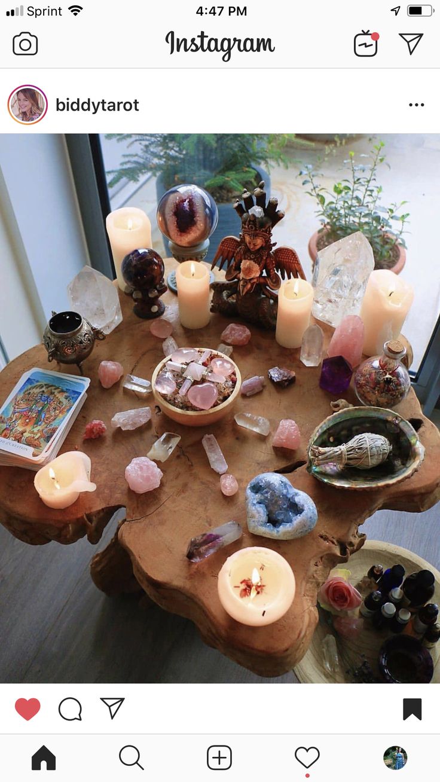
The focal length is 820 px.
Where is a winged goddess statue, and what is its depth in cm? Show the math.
Location: (253, 262)
Opposite edges: (247, 320), (262, 182)
Size in pixels = √((262 − 247)² + (320 − 182)²) = 139 px
Physical size ≈ 20.1 cm
Distance from the camera = focal length × physical size ÷ size in pixels = 820 × 20.1 ÷ 139 = 118.6 cm
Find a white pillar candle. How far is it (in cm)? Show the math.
Location: (127, 235)
Opposite edges: (120, 289), (133, 206)
Size in pixels = √((133 − 120)² + (289 − 206)²) = 84 px
Physical size ≈ 12.8 cm
Distance from the camera = focal length × physical size ÷ size in pixels = 820 × 12.8 ÷ 84 = 125.0 cm
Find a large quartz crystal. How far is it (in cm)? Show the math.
Location: (341, 278)
Opposite edges: (326, 322), (358, 231)
Size in pixels = √((358 − 326)² + (322 − 231)²) = 96 px
Physical size ≈ 14.3 cm
Distance from the camera = focal length × physical size ÷ size in pixels = 820 × 14.3 ÷ 96 = 122.1 cm
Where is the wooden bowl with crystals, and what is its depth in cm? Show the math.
Location: (197, 414)
Opposite edges: (157, 403), (239, 393)
Size in pixels = √((239 − 157)² + (403 − 393)²) = 83 px
Physical size ≈ 11.1 cm
Distance from the camera = focal length × physical size ÷ size in pixels = 820 × 11.1 ÷ 83 = 109.7 cm
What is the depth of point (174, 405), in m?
1.098
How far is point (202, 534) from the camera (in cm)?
100.3
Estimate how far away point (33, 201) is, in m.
1.492
